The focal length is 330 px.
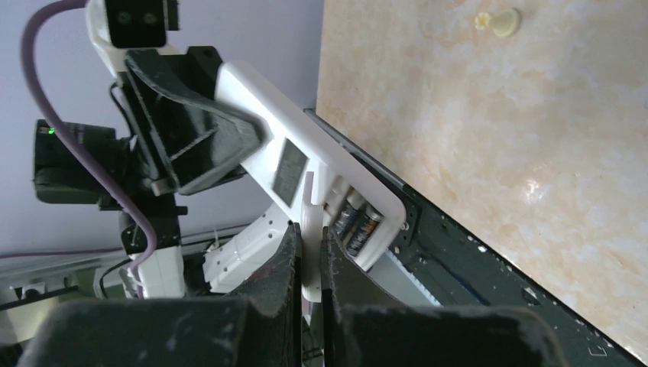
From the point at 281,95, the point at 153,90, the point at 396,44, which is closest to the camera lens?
the point at 281,95

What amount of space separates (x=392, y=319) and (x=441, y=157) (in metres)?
0.402

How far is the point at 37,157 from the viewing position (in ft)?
0.793

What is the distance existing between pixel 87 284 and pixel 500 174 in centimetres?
81.1

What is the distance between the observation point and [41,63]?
51.1 centimetres

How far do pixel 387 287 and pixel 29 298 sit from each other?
0.628 m

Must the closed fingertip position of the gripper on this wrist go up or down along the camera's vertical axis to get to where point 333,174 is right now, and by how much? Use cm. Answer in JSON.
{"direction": "up", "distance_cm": 2.6}

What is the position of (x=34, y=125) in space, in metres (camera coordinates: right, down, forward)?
(-0.483, -0.101, 0.543)

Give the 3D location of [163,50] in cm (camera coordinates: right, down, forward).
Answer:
(-12.2, -10.3, 24.8)

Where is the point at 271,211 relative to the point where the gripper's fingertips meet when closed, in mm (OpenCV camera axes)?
(-74, 18, 344)

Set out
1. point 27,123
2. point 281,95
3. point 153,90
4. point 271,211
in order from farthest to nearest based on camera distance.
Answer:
point 27,123 > point 271,211 > point 153,90 > point 281,95

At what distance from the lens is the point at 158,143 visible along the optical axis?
8.54 inches

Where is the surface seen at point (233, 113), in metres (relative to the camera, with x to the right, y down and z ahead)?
(-0.050, -0.040, 0.181)

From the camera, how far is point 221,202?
0.772 metres

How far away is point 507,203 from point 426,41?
21.4 cm

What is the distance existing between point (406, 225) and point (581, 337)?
22.6cm

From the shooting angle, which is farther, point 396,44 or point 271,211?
point 271,211

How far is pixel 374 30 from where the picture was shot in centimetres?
48.8

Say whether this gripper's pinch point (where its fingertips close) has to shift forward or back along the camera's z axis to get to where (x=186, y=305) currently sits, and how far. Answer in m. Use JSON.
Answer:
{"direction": "back", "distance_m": 0.115}

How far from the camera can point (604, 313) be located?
0.271 m

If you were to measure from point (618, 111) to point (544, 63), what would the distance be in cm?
7.0

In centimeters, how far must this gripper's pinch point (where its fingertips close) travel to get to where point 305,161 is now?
3.5

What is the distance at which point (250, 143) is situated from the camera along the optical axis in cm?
17.7

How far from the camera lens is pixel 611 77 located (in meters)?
0.244

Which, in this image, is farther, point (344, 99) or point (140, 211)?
point (344, 99)

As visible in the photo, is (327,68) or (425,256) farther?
(327,68)

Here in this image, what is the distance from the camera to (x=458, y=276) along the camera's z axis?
1.335 ft
